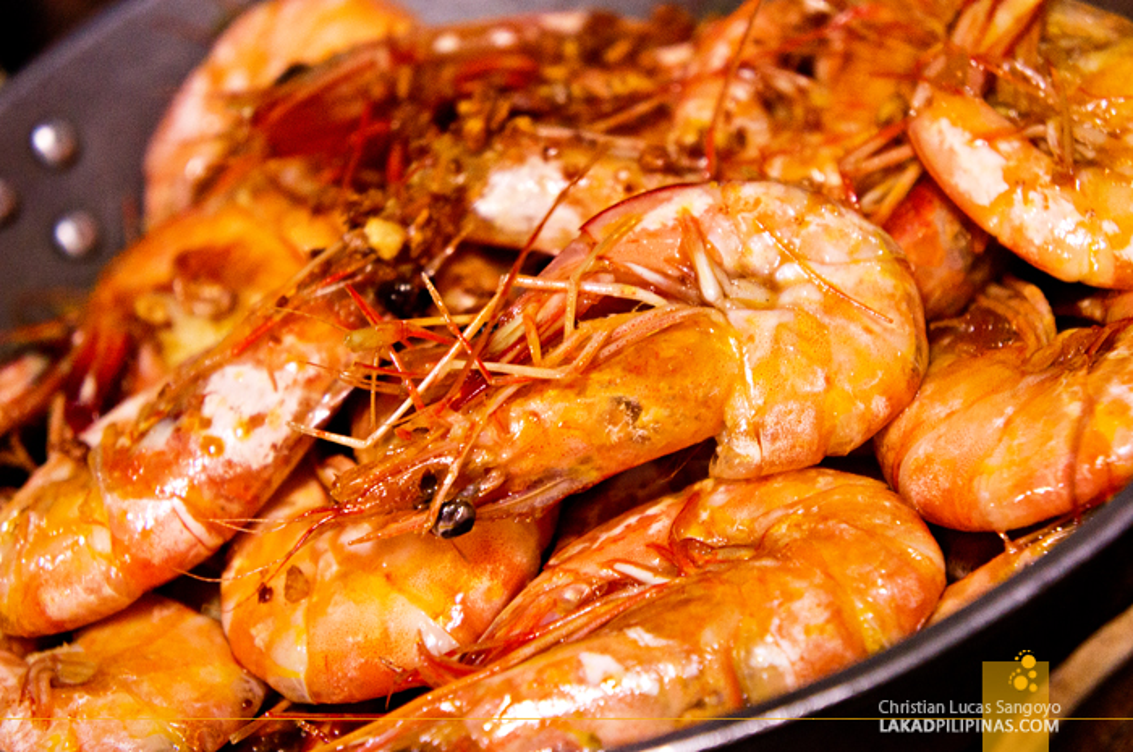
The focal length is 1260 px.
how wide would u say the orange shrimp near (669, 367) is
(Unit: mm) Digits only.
46
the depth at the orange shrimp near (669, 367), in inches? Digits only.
8.0
